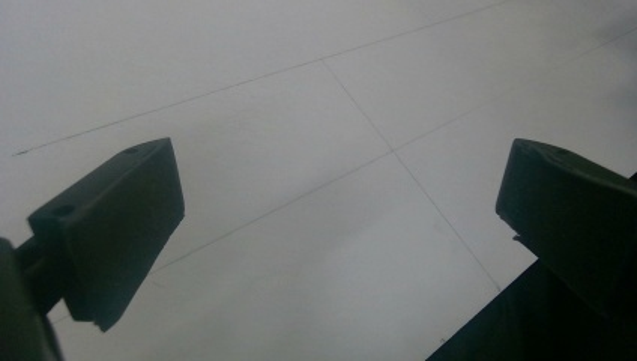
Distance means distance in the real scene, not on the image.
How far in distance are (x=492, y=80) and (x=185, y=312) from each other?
0.951 feet

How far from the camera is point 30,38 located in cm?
20.8

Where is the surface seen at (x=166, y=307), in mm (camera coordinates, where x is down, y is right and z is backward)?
(60, -73, -154)

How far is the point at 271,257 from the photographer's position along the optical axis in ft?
0.574

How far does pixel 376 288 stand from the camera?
17.9cm

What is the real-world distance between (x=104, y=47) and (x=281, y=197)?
15.9 cm

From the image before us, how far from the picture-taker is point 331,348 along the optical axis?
0.161 metres

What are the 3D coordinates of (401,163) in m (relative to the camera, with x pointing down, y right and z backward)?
(-0.012, 0.056, -0.222)

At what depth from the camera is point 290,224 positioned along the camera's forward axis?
18.6 centimetres

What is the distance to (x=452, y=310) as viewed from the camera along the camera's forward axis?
7.15 inches

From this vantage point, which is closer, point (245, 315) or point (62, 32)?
point (245, 315)

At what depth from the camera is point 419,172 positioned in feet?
0.726

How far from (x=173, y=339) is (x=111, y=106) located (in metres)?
0.141

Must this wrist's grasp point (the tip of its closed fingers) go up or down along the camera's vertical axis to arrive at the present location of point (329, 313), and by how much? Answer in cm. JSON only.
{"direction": "down", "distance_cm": 7.3}

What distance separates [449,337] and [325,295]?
7.1cm

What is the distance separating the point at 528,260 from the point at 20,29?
358 mm

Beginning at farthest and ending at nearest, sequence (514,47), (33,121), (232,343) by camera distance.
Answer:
(514,47) → (33,121) → (232,343)

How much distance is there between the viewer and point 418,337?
171 mm

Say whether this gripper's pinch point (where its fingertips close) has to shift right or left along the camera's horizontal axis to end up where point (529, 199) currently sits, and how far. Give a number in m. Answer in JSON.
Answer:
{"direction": "right", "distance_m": 0.048}

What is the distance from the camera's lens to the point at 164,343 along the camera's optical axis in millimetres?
147

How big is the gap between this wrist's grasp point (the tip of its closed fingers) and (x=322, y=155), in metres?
0.104

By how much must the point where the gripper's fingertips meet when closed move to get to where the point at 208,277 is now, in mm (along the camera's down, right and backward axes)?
(53, -60, -56)

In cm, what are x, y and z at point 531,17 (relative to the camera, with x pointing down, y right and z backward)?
(-17.2, 22.4, -34.1)

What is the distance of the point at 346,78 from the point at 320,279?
5.91 inches

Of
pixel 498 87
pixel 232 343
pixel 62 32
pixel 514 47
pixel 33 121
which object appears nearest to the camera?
pixel 232 343

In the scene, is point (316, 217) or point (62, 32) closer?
point (316, 217)

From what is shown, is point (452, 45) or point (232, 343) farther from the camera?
point (452, 45)
